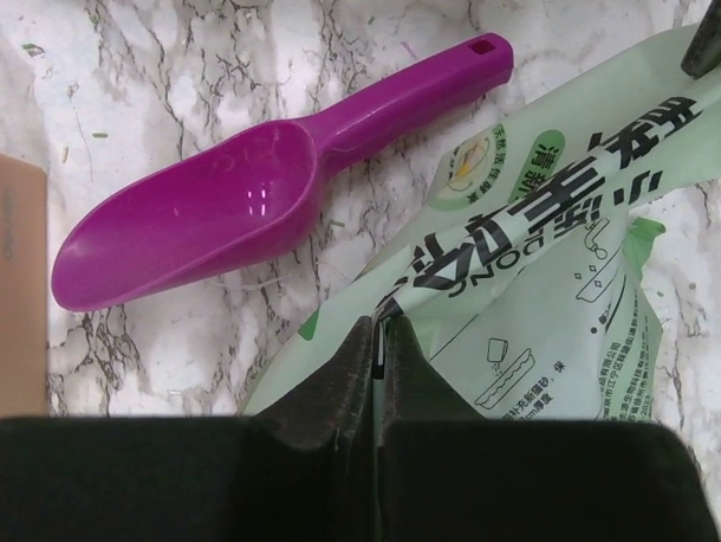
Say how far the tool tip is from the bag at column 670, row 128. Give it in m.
Distance is 0.091 m.

